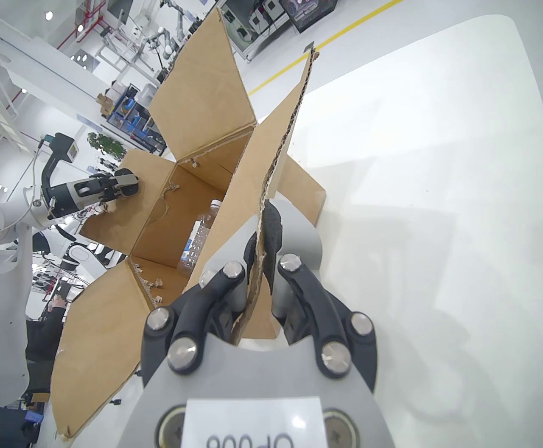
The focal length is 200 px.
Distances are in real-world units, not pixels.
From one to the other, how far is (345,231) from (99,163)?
699.9cm

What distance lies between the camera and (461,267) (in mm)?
175

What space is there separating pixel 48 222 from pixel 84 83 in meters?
6.50

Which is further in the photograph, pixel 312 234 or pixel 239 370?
pixel 312 234

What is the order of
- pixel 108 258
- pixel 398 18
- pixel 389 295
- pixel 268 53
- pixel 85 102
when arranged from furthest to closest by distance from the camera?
pixel 85 102 > pixel 108 258 > pixel 268 53 > pixel 398 18 > pixel 389 295

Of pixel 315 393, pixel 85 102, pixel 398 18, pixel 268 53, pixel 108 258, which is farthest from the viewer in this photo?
pixel 85 102

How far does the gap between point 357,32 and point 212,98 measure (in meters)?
2.01

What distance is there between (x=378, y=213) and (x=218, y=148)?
9.74 inches

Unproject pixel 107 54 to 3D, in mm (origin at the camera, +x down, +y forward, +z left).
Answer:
(-3606, 4257, 3546)

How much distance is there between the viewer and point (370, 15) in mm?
1508

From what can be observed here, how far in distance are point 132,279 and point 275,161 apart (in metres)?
0.28

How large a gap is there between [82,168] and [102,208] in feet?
22.64

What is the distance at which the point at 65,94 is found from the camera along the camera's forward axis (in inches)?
166.87

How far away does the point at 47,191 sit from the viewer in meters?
0.34

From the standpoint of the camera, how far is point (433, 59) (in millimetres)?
282

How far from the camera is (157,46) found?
3.97m

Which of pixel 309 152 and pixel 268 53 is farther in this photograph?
pixel 268 53

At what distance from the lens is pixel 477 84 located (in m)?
0.22

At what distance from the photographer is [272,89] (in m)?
2.19

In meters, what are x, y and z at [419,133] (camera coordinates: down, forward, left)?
(-0.107, 0.256, -0.204)

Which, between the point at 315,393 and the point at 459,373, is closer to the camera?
the point at 315,393

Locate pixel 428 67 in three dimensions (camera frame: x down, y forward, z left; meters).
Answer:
(-0.223, 0.284, -0.248)

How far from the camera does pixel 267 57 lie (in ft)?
8.99
